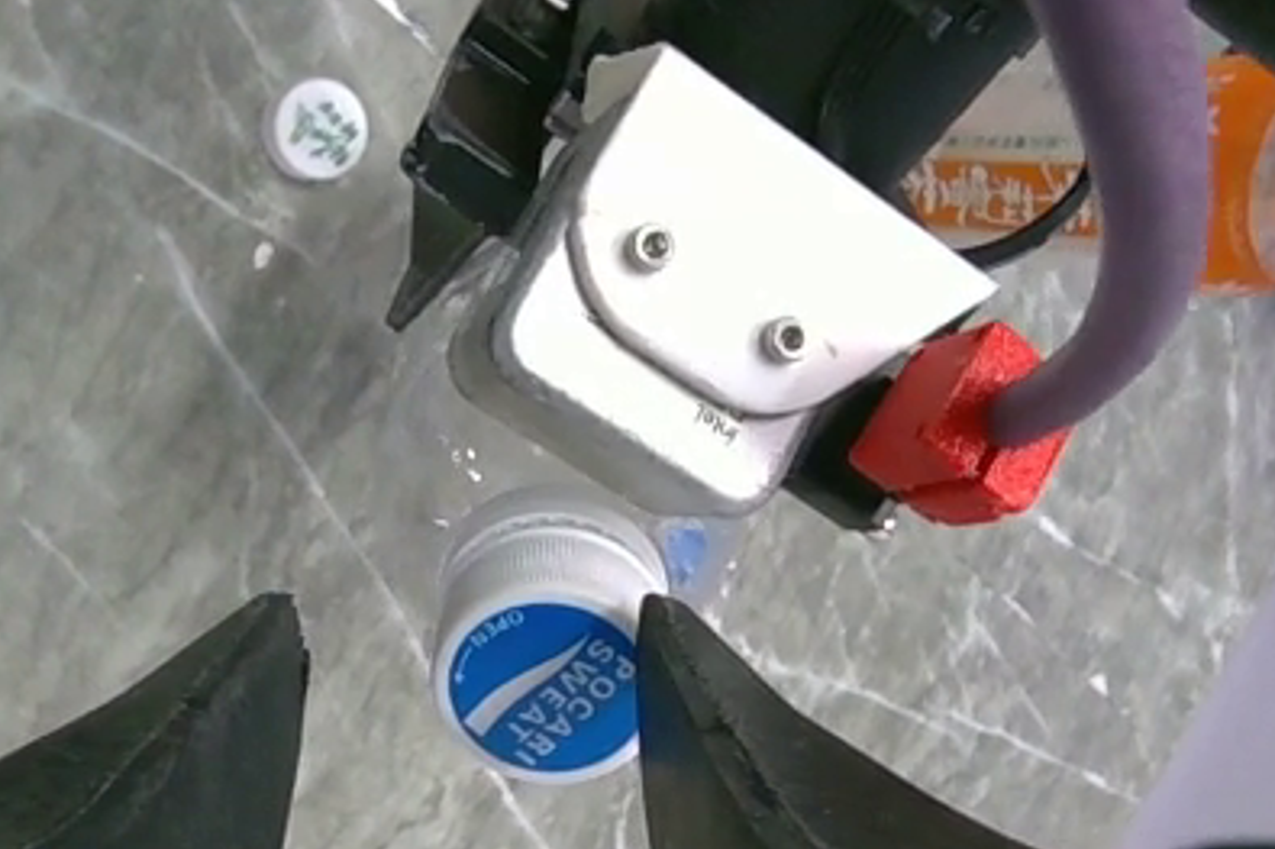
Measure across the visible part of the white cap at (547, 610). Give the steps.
Real size ≈ 3.7 cm
Endpoints: (521, 775), (567, 492)
Size in the image = √((567 − 521)² + (775 − 492)²) = 287 px
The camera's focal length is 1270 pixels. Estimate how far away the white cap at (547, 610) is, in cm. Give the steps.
Distance from the camera = focal length × real size ÷ size in the image = 1270 × 3.7 ÷ 287 = 16.4 cm
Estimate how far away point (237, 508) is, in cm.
40.3
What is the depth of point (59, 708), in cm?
39.0
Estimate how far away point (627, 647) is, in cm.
15.6
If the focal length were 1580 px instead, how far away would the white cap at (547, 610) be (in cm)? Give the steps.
Distance from the camera = focal length × real size ÷ size in the image = 1580 × 3.7 ÷ 287 = 20.4 cm
